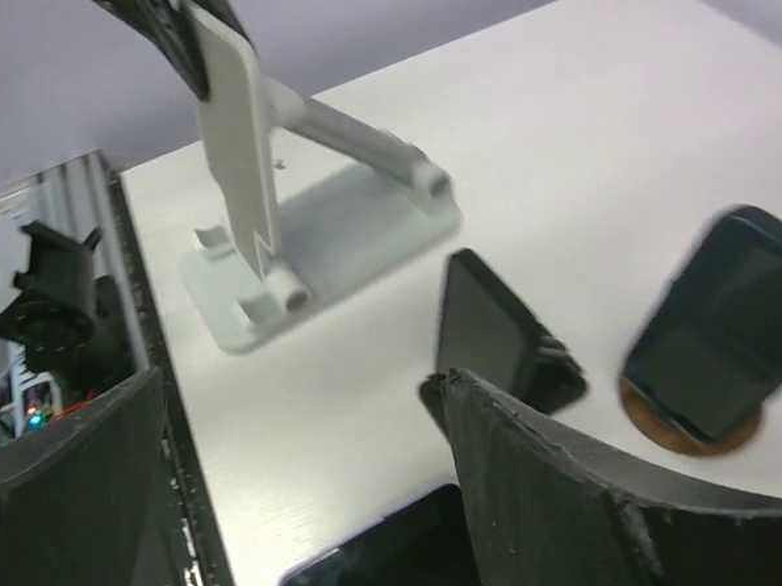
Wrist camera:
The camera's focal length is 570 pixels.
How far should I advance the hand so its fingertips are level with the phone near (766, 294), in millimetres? 104 millimetres.
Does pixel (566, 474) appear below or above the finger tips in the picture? Below.
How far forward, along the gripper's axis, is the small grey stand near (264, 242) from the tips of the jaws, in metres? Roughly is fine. 0.07 metres.
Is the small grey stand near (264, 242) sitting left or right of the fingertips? Left.
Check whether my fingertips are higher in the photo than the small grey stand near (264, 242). No.
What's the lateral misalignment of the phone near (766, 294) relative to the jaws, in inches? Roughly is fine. Right: 9 inches.
